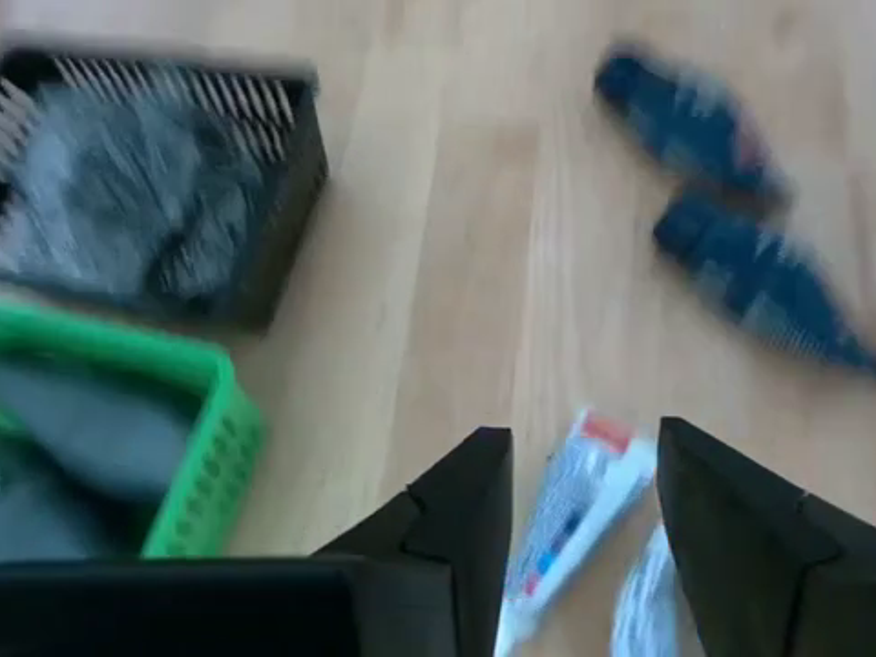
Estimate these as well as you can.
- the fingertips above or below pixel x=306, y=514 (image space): Above.
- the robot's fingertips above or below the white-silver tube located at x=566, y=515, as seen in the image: Above.
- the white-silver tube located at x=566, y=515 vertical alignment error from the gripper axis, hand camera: 7.2 cm down.
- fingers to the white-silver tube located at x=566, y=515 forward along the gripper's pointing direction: 7.2 cm.
